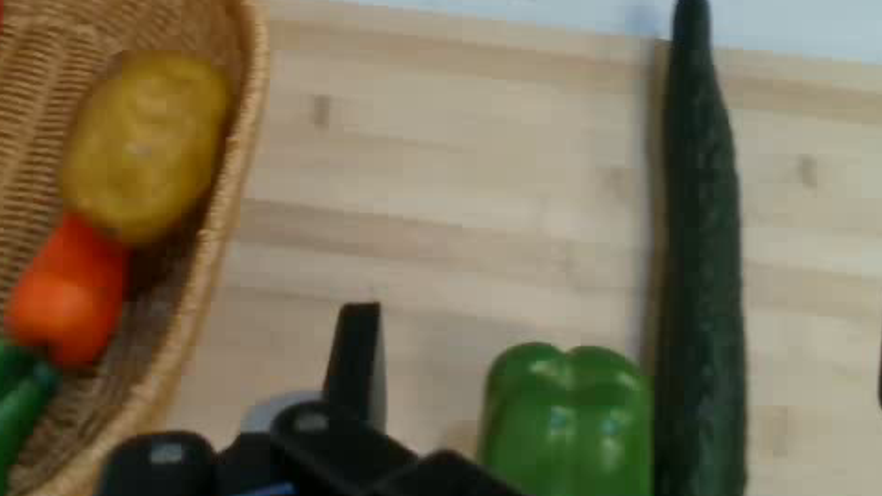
Question: When the carrot is dragged toward the photo's centre, which side of it leads, left or right?
Answer: right

Question: Someone sees this photo directly on a screen. Which half, right or left, should they look at to find the carrot?
Answer: left

